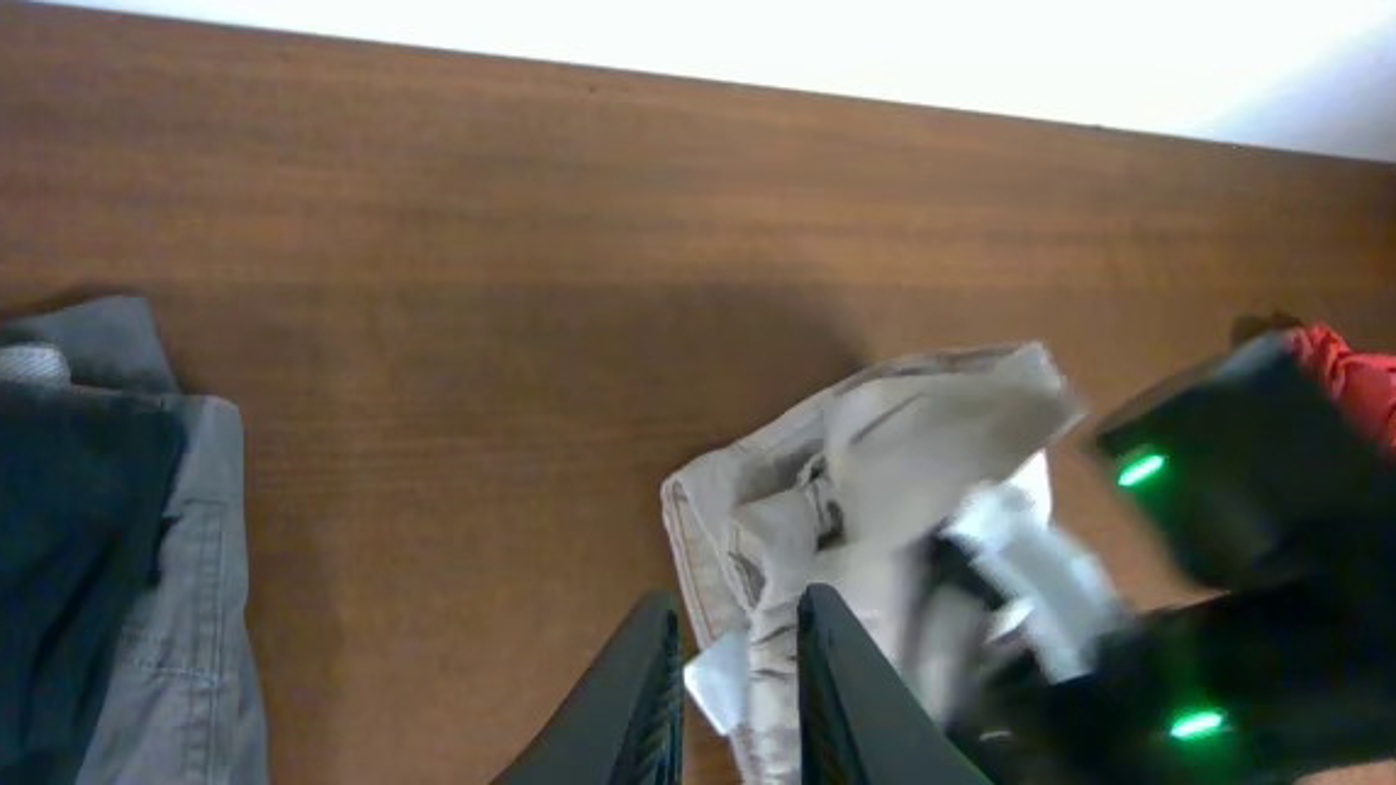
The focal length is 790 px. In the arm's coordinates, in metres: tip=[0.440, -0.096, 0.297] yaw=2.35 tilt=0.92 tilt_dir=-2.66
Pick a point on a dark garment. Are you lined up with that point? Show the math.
Dark garment: at (54, 515)
Where the gripper would land if lowered straight down: (501, 667)
Error right in the image: about -0.154 m
Error up in the image: about 0.041 m
Image right, in the arm's axes = (cos(yaw), sin(yaw)) = (cos(2.35), sin(2.35)) = (-0.703, 0.711)
Image up, in the arm's axes = (-sin(yaw), cos(yaw)) = (-0.711, -0.703)
Move = error right * image right + error up * image up = -0.154 * (-0.703, 0.711) + 0.041 * (-0.711, -0.703) = (0.079, -0.138) m
Goal = tip + move = (0.440, -0.096) + (0.079, -0.138) = (0.519, -0.234) m
Length of the move = sqrt(0.079^2 + (-0.138)^2) = 0.159 m
Lined up (within 0.02 m)? 0.159 >= 0.02, so no
